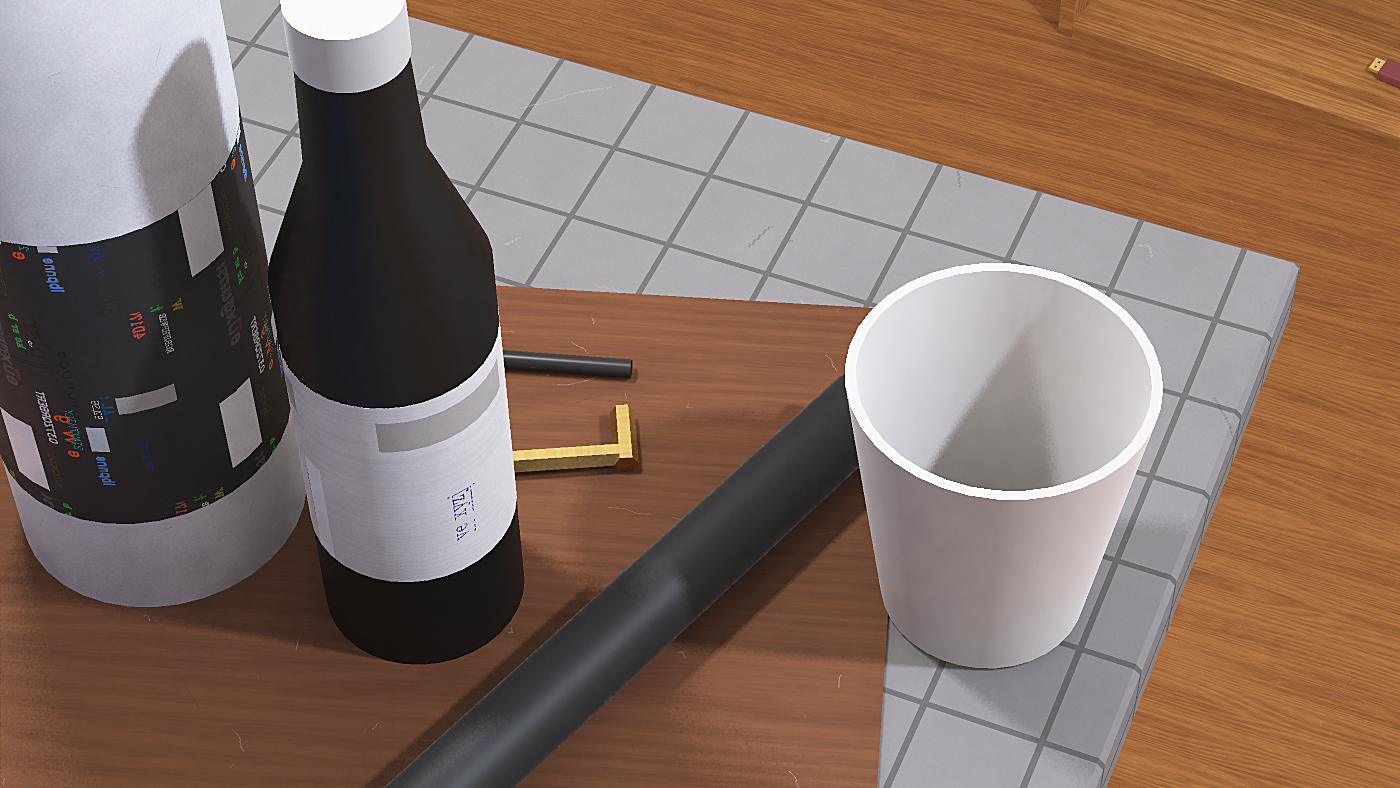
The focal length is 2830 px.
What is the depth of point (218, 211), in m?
0.757
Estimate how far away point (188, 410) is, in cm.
79.3
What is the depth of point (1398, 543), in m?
1.950
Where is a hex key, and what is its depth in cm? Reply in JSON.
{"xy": [587, 455], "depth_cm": 87.8}
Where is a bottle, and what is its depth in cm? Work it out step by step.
Position in the image: (392, 352)
Edges: (278, 340), (498, 317)
Size in pixels = √((498 - 278)² + (340 - 317)²) = 221 px
Real size ≈ 5.9 cm
Depth = focal length × real size / size in pixels = 2830 × 5.9 / 221 = 75.6 cm
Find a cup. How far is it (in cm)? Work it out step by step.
Position in the image: (998, 422)
Edges: (904, 634), (1047, 270)
Size in pixels = √((1047 - 904)² + (634 - 270)²) = 391 px
Real size ≈ 11.6 cm
Depth = focal length × real size / size in pixels = 2830 × 11.6 / 391 = 84.0 cm
